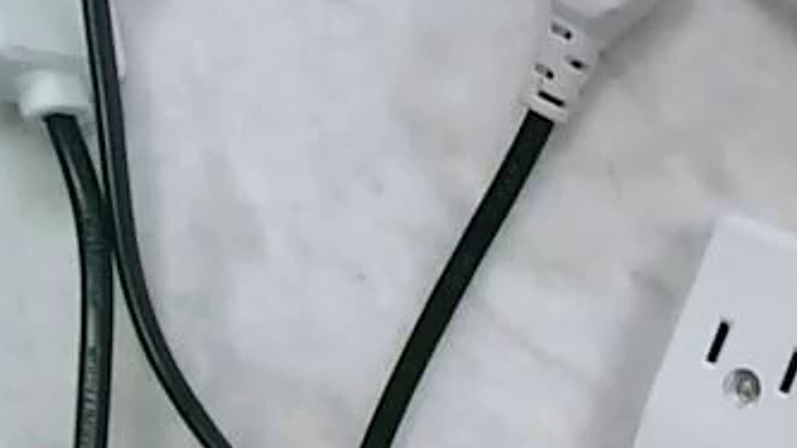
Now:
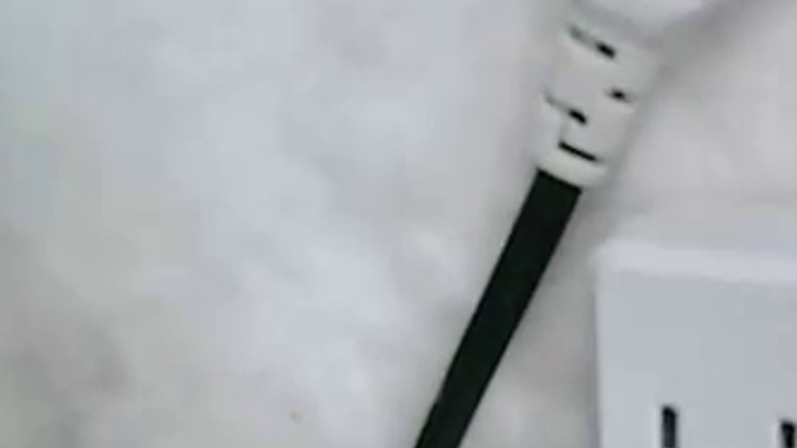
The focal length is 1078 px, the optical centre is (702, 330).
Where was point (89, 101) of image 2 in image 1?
[289, 84]
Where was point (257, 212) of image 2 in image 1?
[368, 150]
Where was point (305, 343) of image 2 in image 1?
[380, 236]
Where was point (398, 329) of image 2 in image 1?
[438, 227]
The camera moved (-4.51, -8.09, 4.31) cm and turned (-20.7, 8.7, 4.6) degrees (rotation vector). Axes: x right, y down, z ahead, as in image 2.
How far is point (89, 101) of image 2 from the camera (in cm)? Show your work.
Match in image 1: (289, 84)
Lens distortion: small
Corrected for the turn = (289, 84) rotated by (20.7, -8.7, -4.6) degrees = (-49, -376)
Shift in y = -376 - 101 = -477 px
Pixels from centre = -376 - 330 = -706 px
Depth = (focal length * move down - pixels from centre * move ahead) / shift = (1078 * (-8.09) - (-706) * 4.31) / (-477) = (-8721.02 - (-3042.86)) / (-477) = -5678.16 / (-477) = 11.9 cm
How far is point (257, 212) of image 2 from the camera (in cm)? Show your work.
Match in image 1: (368, 150)
Lens distortion: small
Corrected for the turn = (368, 150) rotated by (20.7, -8.7, -4.6) degrees = (79, -284)
Shift in y = -284 - 212 = -496 px
Pixels from centre = -284 - 330 = -614 px
Depth = (focal length * move down - pixels from centre * move ahead) / shift = (1078 * (-8.09) - (-614) * 4.31) / (-496) = (-8721.02 - (-2646.34)) / (-496) = -6074.68 / (-496) = 12.2 cm
